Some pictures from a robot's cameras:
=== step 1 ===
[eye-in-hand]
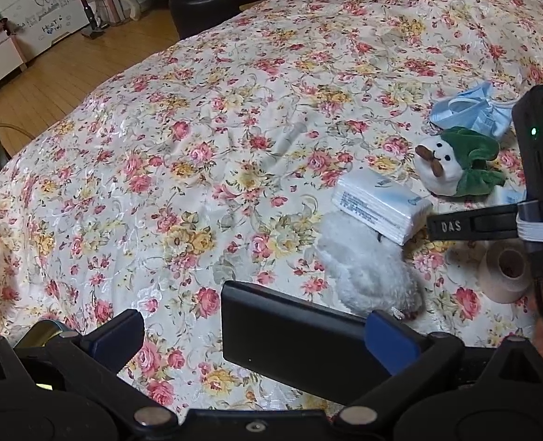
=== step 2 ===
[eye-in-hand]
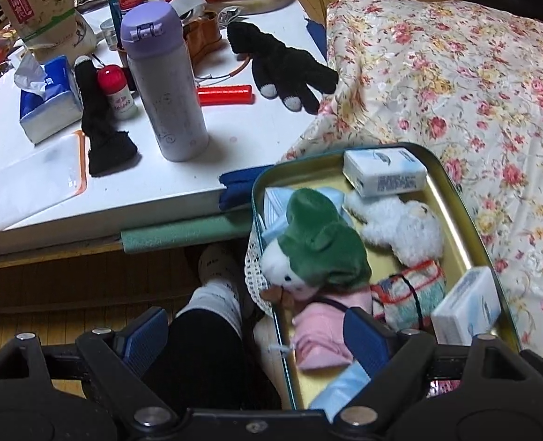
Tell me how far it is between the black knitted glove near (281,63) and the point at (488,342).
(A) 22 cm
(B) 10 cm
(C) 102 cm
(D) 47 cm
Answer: (D)
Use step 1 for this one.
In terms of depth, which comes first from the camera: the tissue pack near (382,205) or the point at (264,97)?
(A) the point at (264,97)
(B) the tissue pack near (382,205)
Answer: (B)
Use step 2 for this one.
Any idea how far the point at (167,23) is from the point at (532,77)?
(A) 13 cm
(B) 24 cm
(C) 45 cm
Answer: (C)
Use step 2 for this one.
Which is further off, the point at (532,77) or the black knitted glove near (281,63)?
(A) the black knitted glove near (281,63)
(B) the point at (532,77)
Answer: (A)
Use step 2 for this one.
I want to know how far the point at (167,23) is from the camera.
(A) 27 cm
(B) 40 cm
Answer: (A)
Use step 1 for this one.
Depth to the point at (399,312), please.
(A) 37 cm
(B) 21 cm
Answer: (B)
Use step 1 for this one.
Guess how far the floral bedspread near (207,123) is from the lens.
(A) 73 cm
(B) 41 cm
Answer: (B)
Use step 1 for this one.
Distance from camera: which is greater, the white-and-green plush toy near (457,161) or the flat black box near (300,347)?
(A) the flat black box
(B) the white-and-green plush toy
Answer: (B)
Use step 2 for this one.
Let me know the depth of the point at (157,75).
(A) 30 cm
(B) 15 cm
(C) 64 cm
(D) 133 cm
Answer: (A)
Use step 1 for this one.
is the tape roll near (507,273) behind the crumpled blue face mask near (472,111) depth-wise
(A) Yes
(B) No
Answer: (B)
